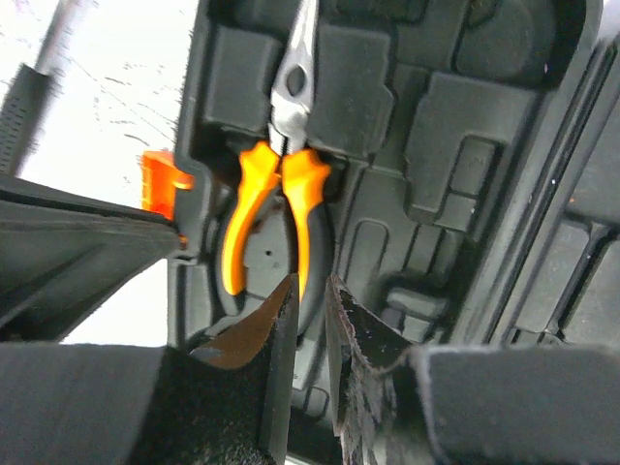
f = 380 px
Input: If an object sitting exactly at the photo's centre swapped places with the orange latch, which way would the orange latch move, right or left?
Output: Right.
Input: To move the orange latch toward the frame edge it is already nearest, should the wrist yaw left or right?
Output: Right.
